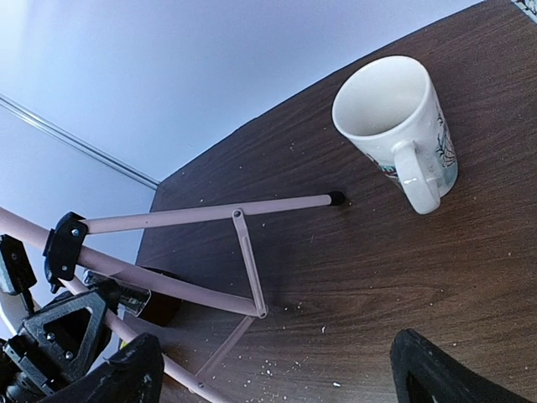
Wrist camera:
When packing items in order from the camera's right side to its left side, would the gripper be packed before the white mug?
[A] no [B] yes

A

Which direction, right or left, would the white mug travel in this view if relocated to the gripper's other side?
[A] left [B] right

A

